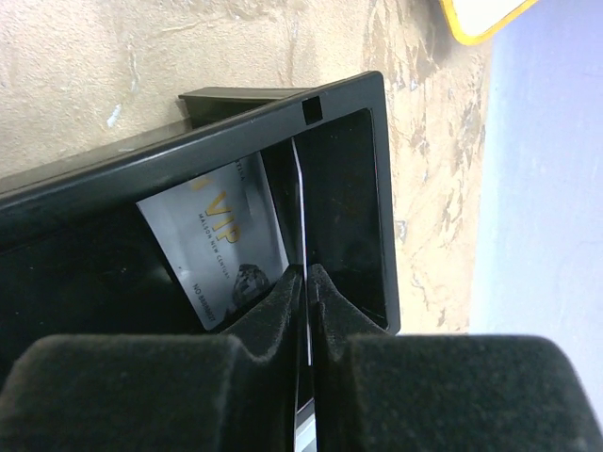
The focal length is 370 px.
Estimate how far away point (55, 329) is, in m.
0.145
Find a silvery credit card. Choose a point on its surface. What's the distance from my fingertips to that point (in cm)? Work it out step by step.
Where the fingertips would meet: at (304, 270), depth ≈ 15.0 cm
Silvery credit card: at (214, 225), depth ≈ 17.3 cm
Ahead = object depth - fingertip depth = 17.3 - 15.0 = 2.3 cm
Right of the fingertips ≈ -4.2 cm
Down from the fingertips ≈ -1.8 cm
Straight-line distance = √(ahead² + right² + down²) = √(2.3² + (-4.2)² + (-1.8)²) = 5.1 cm
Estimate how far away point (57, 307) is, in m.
0.144
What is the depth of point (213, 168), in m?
0.090
